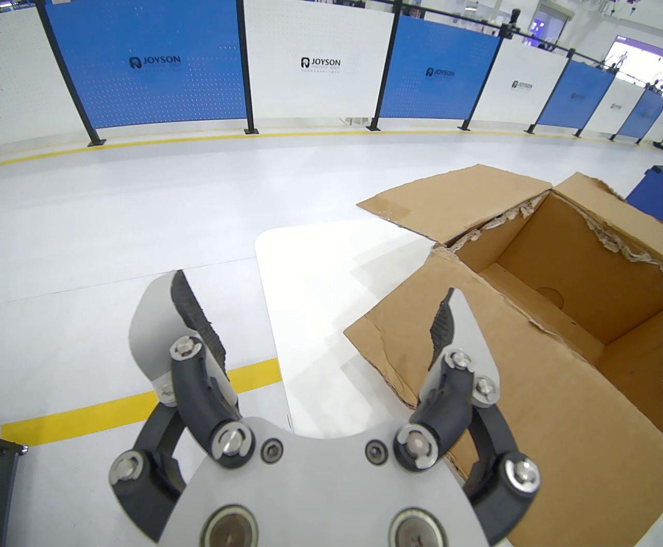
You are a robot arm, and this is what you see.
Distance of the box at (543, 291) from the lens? 0.41 m
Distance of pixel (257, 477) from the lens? 0.07 m
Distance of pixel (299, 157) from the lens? 2.19 m
